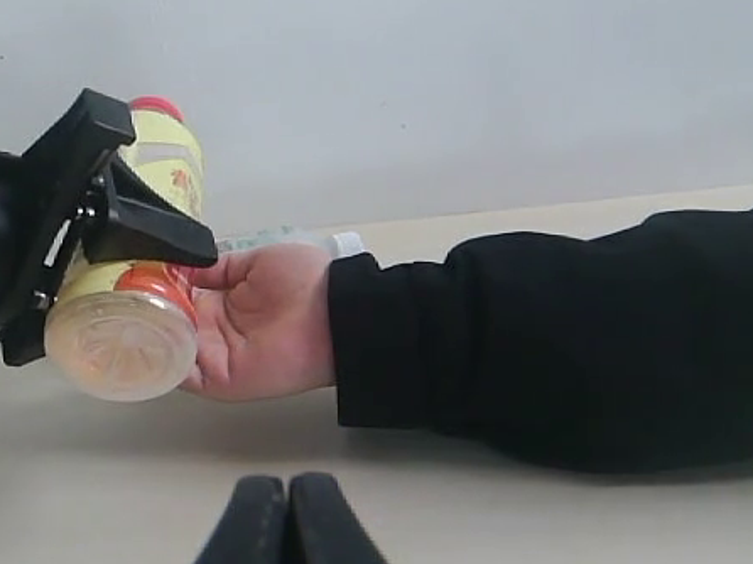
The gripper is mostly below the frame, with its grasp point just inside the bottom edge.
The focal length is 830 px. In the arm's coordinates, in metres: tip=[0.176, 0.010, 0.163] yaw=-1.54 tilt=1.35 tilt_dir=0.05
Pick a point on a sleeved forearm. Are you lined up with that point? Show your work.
Sleeved forearm: at (583, 347)
Where the gripper would land if lowered vertically: below the picture
Error right in the picture ≈ 0.123 m
Error up in the picture ≈ 0.210 m
Picture right, in the arm's axes = (cos(yaw), sin(yaw)) = (cos(-1.54), sin(-1.54)) = (0.031, -1.000)
Picture up, in the arm's axes = (-sin(yaw), cos(yaw)) = (1.000, 0.031)
Move = error right × picture right + error up × picture up = 0.123 × (0.031, -1.000) + 0.210 × (1.000, 0.031) = (0.214, -0.116) m
Goal = tip + move = (0.176, 0.010) + (0.214, -0.116) = (0.390, -0.106) m
Length of the move = √(0.214² + (-0.116)²) = 0.243 m
Lined up (within 0.02 m)? 0.243 ≥ 0.02, so no
